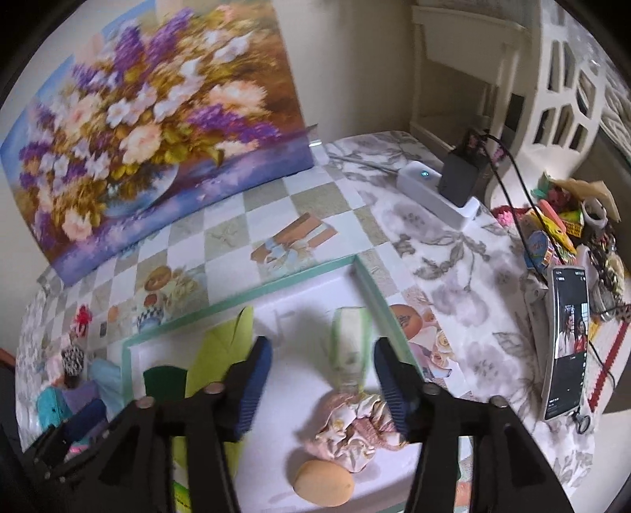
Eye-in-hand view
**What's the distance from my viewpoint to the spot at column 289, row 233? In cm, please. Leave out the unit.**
28.9

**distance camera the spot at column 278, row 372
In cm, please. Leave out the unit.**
21.0

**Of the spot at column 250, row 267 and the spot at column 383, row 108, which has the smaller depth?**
spot at column 250, row 267

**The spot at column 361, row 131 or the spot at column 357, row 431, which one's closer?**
spot at column 357, row 431

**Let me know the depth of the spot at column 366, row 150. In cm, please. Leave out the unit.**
36.9

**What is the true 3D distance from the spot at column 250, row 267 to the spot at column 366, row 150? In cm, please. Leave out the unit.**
27.8

